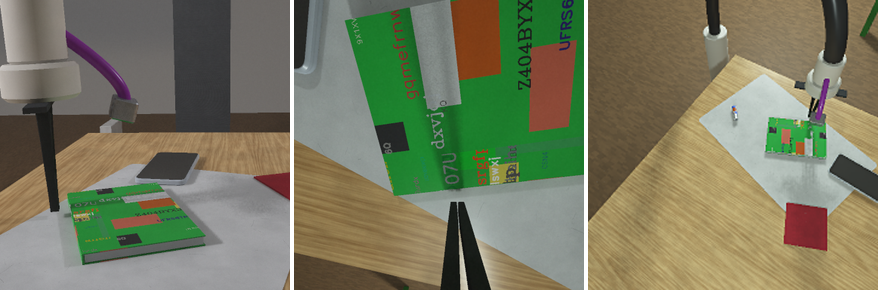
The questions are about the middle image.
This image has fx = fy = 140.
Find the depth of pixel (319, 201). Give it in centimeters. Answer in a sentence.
The camera sees pixel (319, 201) at a depth of 13.4 centimeters.
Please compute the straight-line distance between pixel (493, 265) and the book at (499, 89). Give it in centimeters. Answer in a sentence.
The distance of pixel (493, 265) from the book at (499, 89) is about 16.9 centimeters.
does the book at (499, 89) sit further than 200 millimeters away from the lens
no
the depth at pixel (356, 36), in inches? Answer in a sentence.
The distance from the camera to pixel (356, 36) is 3.3 inches.
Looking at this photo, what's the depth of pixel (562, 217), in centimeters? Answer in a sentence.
From the viewpoint of this photo, pixel (562, 217) is 12.1 centimeters away.
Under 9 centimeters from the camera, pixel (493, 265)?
no
